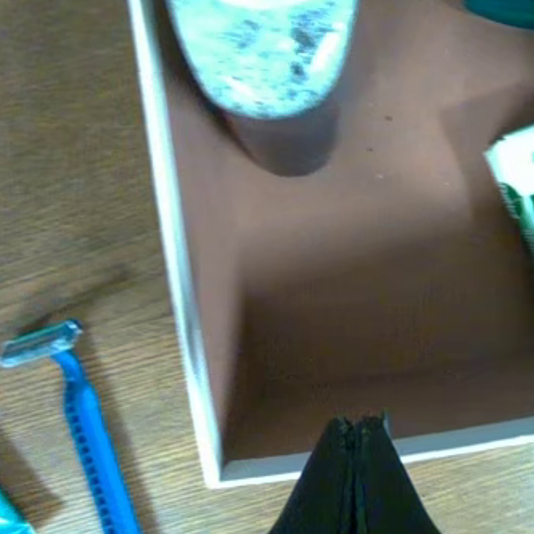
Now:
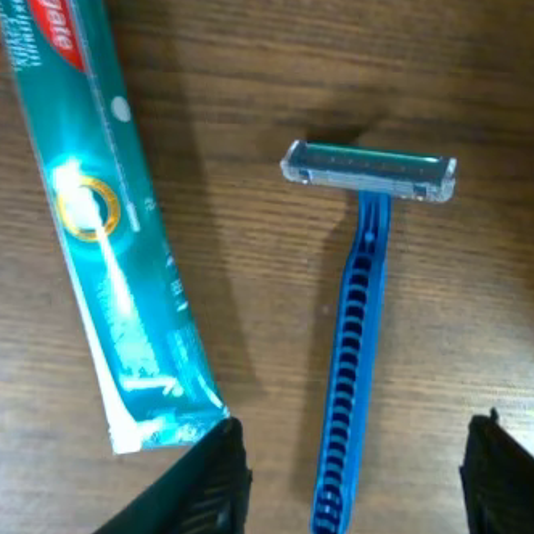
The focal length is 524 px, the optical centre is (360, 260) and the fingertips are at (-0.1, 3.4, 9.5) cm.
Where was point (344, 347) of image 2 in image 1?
[85, 453]
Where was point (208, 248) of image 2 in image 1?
out of view
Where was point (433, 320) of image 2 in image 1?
[148, 411]
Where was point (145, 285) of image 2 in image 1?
out of view
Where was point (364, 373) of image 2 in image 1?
[101, 466]
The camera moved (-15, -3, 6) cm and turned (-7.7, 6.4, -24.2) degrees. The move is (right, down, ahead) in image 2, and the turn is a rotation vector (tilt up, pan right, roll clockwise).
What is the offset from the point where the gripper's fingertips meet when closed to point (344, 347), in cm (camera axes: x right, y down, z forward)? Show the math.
In image 1: (85, 453)
Lens distortion: small
Without the rotation = (85, 453) rotated by (7.7, -6.4, 24.2) degrees = (-30, 243)
Parallax in x = -30 − 344 = -374 px
Pixels from centre = -30 − 360 = -390 px
Depth = (focal length × move right − pixels from centre × move ahead) / parallax = (524 × (-15) − (-390) × 6) / (-374) = (-7860 − (-2340)) / (-374) = -5520 / (-374) = 14.8 cm
Right of the camera = (x − centre x) × depth / focal length = (344 − 360) × 14.8 / 524 = -0.5 cm
Down from the camera = (y − centre y) × depth / focal length = (347 − 260) × 14.8 / 524 = 2.5 cm
Offset = (right, down, depth) − fingertips = (-0.5, 2.5, 14.8) − (-0.1, 3.4, 9.5) = (-0.4, -0.9, 5.3) cm
Between the fingers? no
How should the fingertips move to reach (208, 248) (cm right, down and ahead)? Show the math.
In image 1: out of view, so can't triangulate
Depth by eye ≈ 14.5 cm
Right of the camera = (x − centre x) × depth / focal length = (208 − 360) × 14.5 / 524 = -4.2 cm
Down from the camera = (y − centre y) × depth / focal length = (248 − 260) × 14.5 / 524 = -0.3 cm
Offset = (right, down, depth) − fingertips = (-4.2, -0.3, 14.5) − (-0.1, 3.4, 9.5) = (-4.1, -3.7, 5.0) cm
Between the fingers? no
